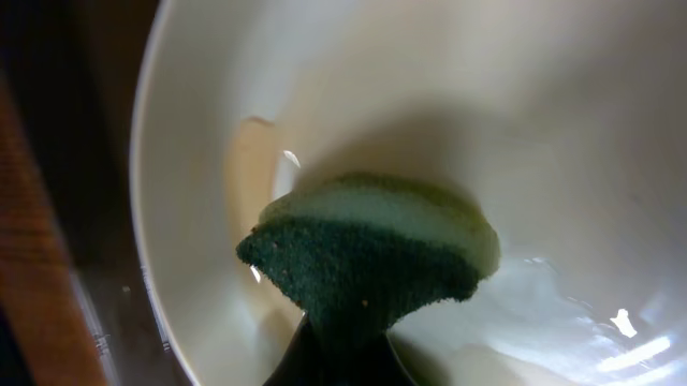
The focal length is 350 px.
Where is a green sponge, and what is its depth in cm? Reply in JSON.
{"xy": [370, 246], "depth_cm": 7.0}
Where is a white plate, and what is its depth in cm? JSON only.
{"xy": [561, 71], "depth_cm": 6.8}
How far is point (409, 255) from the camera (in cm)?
7.1
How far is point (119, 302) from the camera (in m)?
0.128
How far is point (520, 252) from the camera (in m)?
0.080
